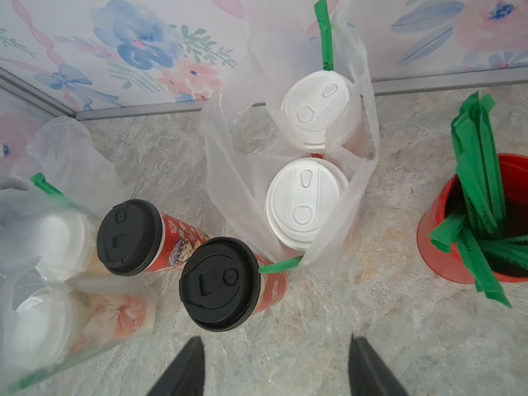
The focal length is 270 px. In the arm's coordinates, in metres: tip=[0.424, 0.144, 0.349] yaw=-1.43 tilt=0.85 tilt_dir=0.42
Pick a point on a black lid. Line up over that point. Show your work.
Black lid: at (221, 279)
Spot straight below the gripper: (352, 314)
Error right in the image ~ -0.111 m
Error up in the image ~ 0.034 m
Image right, in the arm's axes = (cos(yaw), sin(yaw)) = (cos(-1.43), sin(-1.43)) = (0.140, -0.990)
Image up, in the arm's axes = (-sin(yaw), cos(yaw)) = (0.990, 0.140)
Move = error right * image right + error up * image up = -0.111 * (0.140, -0.990) + 0.034 * (0.990, 0.140) = (0.018, 0.115) m
Target = tip + move = (0.424, 0.144) + (0.018, 0.115) = (0.442, 0.259) m
Length of the move = sqrt(0.018**2 + 0.115**2) = 0.116 m
Lined up before moving (within 0.02 m)? 0.116 >= 0.02, so no
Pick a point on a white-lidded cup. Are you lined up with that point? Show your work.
White-lidded cup: at (319, 101)
Spot straight below the gripper: (352, 314)
Error right in the image ~ -0.005 m
Error up in the image ~ 0.203 m
Image right, in the arm's axes = (cos(yaw), sin(yaw)) = (cos(-1.43), sin(-1.43)) = (0.140, -0.990)
Image up, in the arm's axes = (-sin(yaw), cos(yaw)) = (0.990, 0.140)
Move = error right * image right + error up * image up = -0.005 * (0.140, -0.990) + 0.203 * (0.990, 0.140) = (0.200, 0.033) m
Target = tip + move = (0.424, 0.144) + (0.200, 0.033) = (0.624, 0.177) m
Length of the move = sqrt(0.200**2 + 0.033**2) = 0.203 m
Lined up (within 0.02 m)? 0.203 >= 0.02, so no
